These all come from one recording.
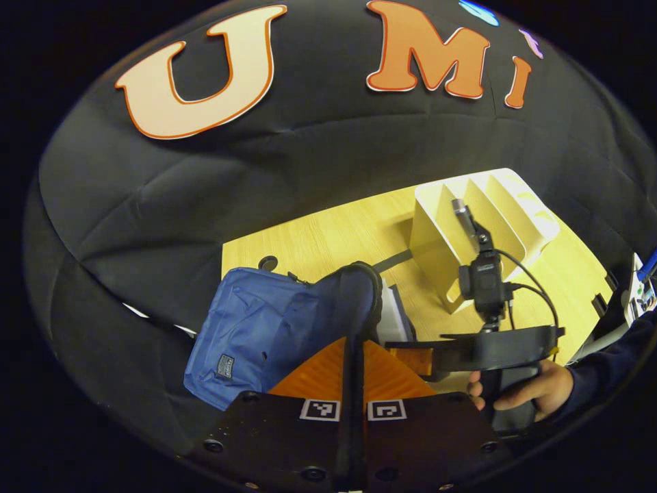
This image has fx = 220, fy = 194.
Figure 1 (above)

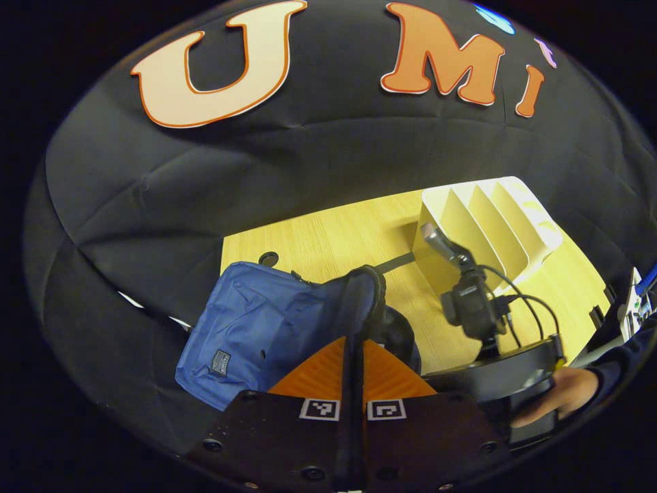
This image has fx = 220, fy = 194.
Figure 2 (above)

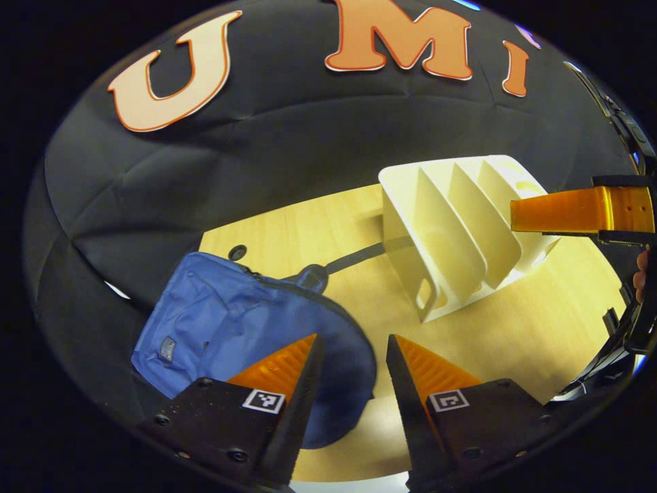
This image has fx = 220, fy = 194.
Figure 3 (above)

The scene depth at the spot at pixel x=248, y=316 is 12.5 in.
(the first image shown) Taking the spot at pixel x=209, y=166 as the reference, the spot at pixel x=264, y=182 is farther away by 3.9 in.
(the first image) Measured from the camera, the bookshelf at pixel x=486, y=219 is 16.5 in away.
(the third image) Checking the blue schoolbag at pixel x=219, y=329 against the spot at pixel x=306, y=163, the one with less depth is the blue schoolbag at pixel x=219, y=329.
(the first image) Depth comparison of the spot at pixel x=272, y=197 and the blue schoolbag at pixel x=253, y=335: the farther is the spot at pixel x=272, y=197.
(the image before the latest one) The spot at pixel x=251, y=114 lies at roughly 12.9 in from the camera.
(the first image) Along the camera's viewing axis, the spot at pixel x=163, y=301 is 21.3 in out.
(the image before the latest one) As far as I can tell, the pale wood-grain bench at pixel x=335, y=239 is 23.8 in from the camera.
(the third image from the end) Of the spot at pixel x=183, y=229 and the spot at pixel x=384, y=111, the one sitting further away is the spot at pixel x=183, y=229.
